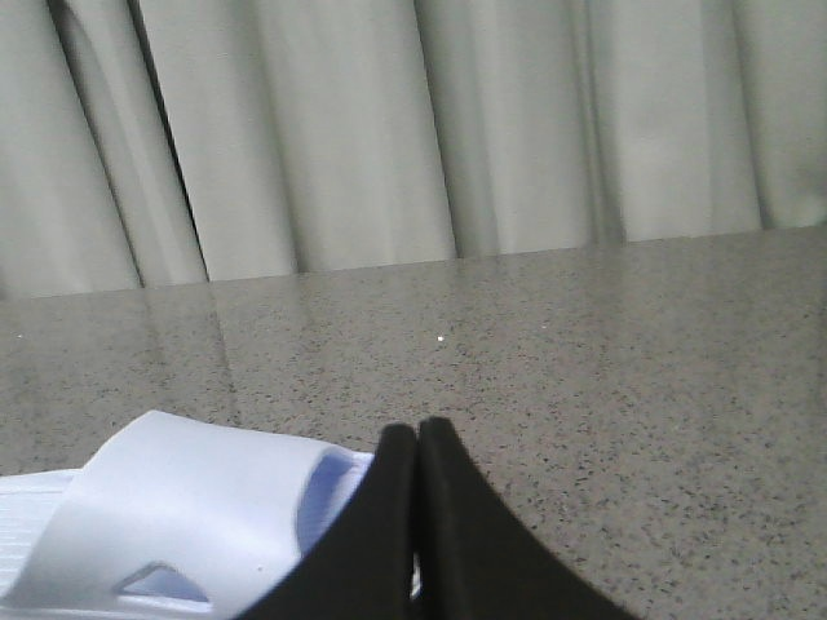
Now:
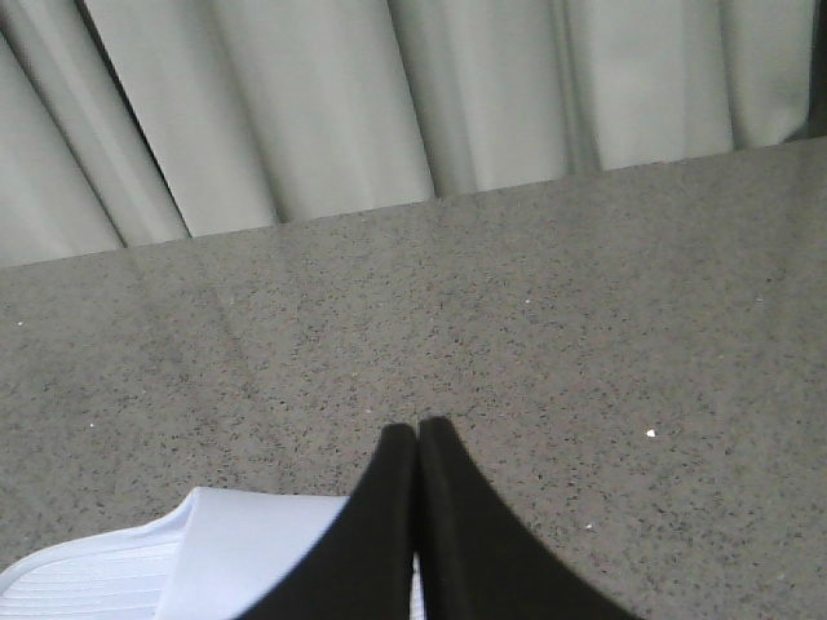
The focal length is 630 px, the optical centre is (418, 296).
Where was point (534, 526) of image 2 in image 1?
[535, 502]
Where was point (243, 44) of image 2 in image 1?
[287, 100]
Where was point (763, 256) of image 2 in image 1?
[798, 298]
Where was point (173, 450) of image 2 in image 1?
hidden
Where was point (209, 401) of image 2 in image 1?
[192, 393]
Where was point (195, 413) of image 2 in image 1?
[173, 403]
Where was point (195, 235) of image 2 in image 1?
[213, 279]
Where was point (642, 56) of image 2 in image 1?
[666, 130]
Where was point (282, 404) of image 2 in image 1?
[268, 398]
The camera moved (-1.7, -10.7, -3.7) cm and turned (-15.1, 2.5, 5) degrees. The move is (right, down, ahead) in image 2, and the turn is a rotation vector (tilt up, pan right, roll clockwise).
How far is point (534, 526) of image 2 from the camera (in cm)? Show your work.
Match in image 1: (535, 502)
Lens distortion: small
Corrected for the turn = (535, 502) rotated by (15.1, -2.5, -5) degrees = (511, 319)
Disparity in y = 319 - 526 = -207 px
Pixels from centre = 319 - 296 = 23 px
Depth = (focal length × move down - pixels from centre × move ahead) / disparity = (630 × (-10.7) - 23 × (-3.7)) / (-207) = (-6741 - (-85.1)) / (-207) = -6655.9 / (-207) = 32.2 cm
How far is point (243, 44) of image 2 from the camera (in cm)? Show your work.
Match in image 1: (287, 100)
Lens distortion: small
Corrected for the turn = (287, 100) rotated by (15.1, -2.5, -5) degrees = (212, -91)
Disparity in y = -91 - 44 = -135 px
Pixels from centre = -91 - 296 = -387 px
Depth = (focal length × move down - pixels from centre × move ahead) / disparity = (630 × (-10.7) - (-387) × (-3.7)) / (-135) = (-6741 - 1431.9) / (-135) = -8172.9 / (-135) = 60.5 cm
